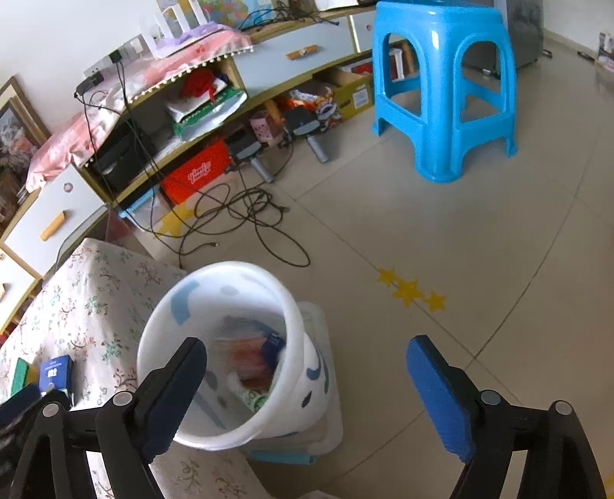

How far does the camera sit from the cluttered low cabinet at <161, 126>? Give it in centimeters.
approximately 74.9 centimeters
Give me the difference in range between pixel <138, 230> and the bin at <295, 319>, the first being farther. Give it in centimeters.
approximately 56.5 centimeters
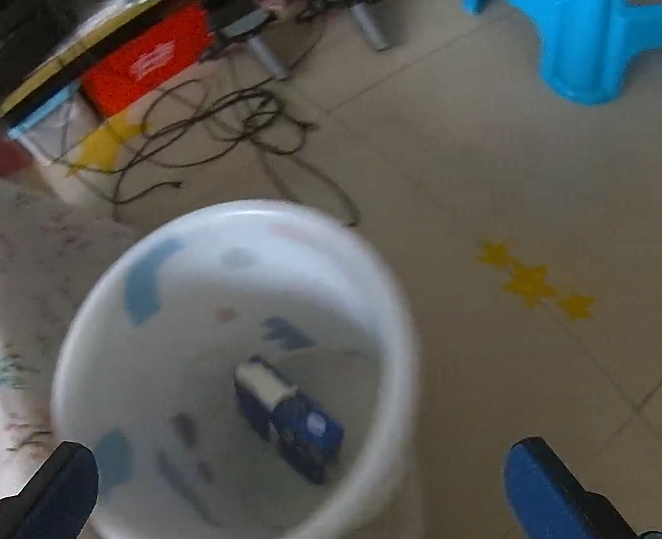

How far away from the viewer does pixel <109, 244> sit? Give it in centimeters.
approximately 44.1 centimeters
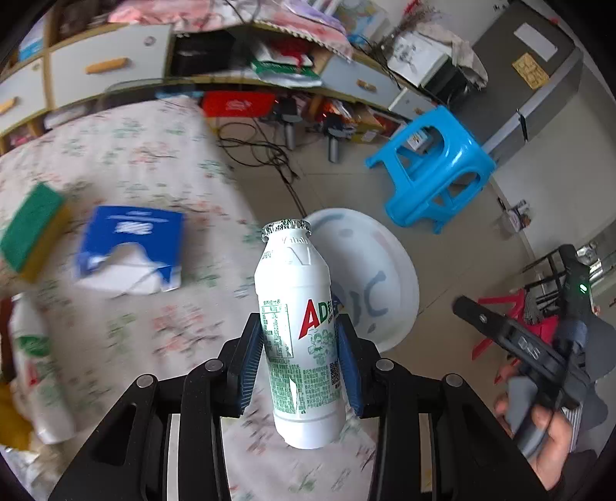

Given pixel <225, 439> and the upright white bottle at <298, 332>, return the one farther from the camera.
pixel <225, 439>
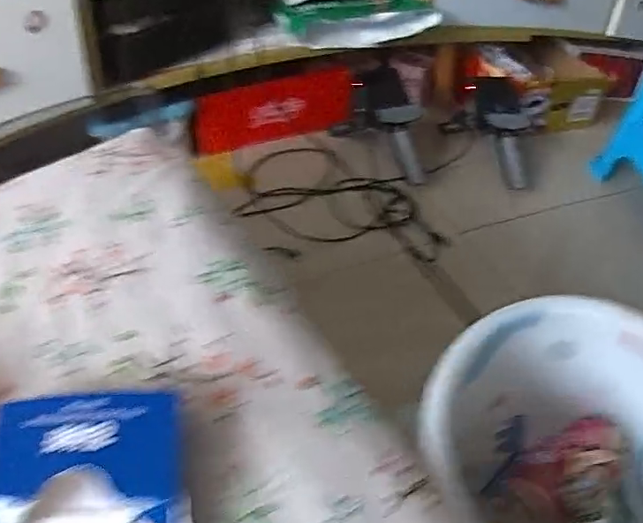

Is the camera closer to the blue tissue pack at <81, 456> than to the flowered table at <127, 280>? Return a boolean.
true
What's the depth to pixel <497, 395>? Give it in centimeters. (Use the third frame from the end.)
approximately 44.1 centimeters
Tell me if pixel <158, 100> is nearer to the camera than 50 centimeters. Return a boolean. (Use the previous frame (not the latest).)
true
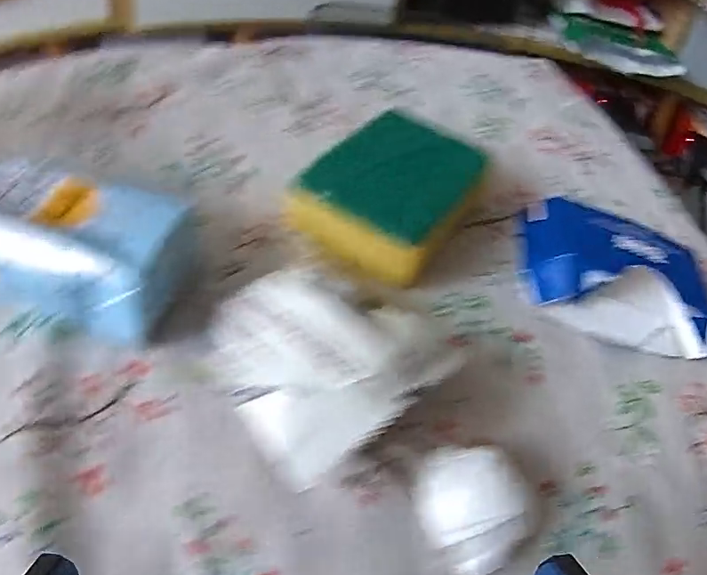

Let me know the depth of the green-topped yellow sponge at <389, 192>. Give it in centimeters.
approximately 22.7 centimeters
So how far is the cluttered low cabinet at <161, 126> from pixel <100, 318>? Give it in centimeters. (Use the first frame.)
approximately 74.9 centimeters
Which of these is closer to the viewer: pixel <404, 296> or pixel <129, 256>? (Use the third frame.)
pixel <129, 256>
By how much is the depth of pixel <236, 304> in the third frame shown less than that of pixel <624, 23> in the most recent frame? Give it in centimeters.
63.2 centimeters
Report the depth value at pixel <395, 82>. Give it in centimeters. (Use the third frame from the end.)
approximately 80.8 centimeters
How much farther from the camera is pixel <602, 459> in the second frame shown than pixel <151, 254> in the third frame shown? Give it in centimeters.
22.3 centimeters
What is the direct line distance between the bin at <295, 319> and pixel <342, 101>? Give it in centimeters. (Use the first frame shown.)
approximately 86.1 centimeters
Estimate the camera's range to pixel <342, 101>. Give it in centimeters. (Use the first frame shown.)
approximately 82.5 centimeters
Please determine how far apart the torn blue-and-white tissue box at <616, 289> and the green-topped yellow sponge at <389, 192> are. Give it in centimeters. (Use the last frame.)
approximately 11.8 centimeters
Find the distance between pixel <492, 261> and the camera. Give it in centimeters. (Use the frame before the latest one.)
approximately 70.4 centimeters
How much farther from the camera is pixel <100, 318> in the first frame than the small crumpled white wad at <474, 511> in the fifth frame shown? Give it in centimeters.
12.8 centimeters
